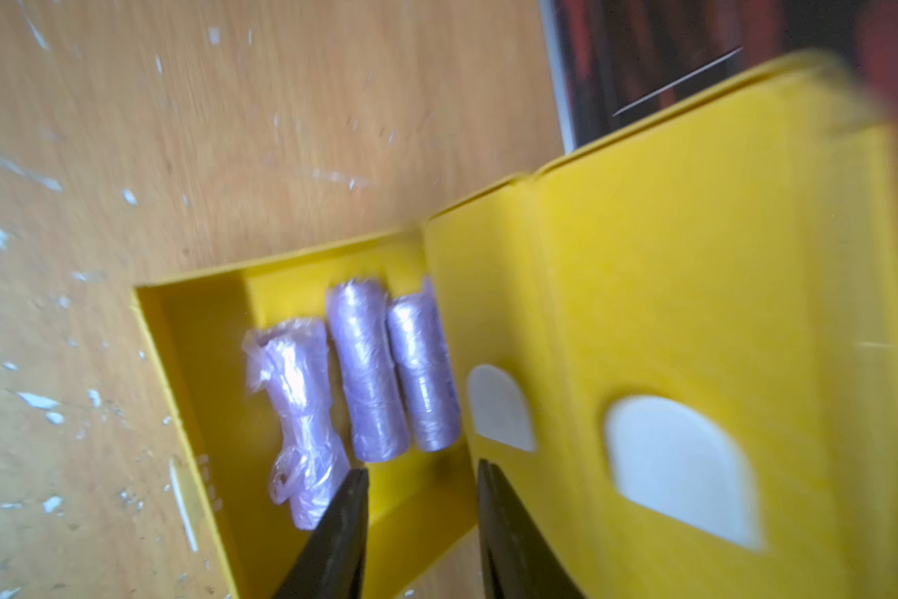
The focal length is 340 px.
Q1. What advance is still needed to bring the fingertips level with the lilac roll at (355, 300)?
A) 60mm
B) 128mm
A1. B

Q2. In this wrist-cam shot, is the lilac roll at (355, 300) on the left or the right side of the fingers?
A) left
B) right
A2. A

